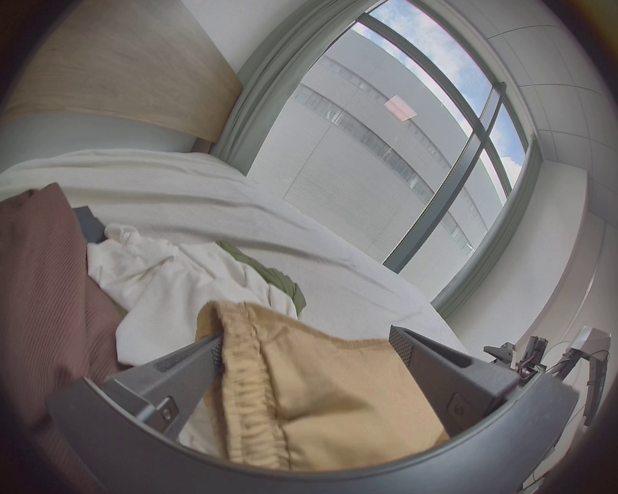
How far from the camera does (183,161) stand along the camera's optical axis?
0.482 meters

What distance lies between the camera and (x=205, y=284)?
0.145 metres

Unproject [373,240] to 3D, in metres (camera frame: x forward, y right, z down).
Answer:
(1.280, 0.515, -0.058)

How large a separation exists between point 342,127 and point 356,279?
992mm

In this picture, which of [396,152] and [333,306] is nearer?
[333,306]

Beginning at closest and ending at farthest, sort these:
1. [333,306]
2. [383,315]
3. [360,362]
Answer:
[360,362], [333,306], [383,315]

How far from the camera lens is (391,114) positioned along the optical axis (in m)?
0.914

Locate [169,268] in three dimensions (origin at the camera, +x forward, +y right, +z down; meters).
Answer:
(0.138, -0.142, 0.021)

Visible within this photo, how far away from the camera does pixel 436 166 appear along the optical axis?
3.536 ft

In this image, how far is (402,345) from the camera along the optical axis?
0.083m

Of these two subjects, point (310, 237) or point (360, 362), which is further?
point (310, 237)

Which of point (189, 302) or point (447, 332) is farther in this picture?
point (447, 332)

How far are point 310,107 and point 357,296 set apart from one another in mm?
1139

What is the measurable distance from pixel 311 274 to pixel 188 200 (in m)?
0.334

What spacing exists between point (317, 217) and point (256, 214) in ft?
2.346

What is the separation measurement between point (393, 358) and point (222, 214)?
49.0cm

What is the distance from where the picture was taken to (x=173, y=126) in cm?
45.4

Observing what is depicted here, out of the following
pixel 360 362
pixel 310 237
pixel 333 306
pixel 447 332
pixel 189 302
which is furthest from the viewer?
pixel 447 332

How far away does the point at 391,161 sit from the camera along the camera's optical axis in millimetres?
1056

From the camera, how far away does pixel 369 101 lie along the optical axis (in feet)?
2.883

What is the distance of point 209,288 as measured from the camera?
14.2 centimetres

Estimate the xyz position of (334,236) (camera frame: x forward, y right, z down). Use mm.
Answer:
(977, 153, -66)

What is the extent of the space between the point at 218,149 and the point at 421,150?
1434 mm
